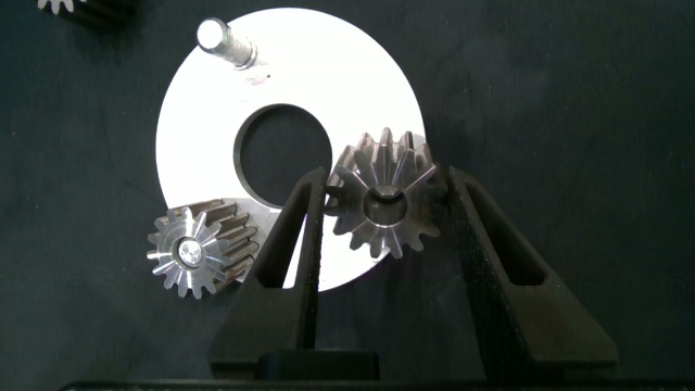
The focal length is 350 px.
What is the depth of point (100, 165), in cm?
20.0
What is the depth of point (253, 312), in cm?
7.1
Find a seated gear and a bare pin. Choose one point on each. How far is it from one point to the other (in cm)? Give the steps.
Seated gear: pixel (200, 250), depth: about 15.5 cm
Bare pin: pixel (217, 39), depth: about 14.1 cm
Difference across the image: about 8.8 cm
Depth difference = 15.5 - 14.1 = 1.4 cm
Distance = sqrt(difference across the image^2 + depth difference^2) = sqrt(8.8^2 + 1.4^2) = 8.9 cm
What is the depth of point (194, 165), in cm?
17.9
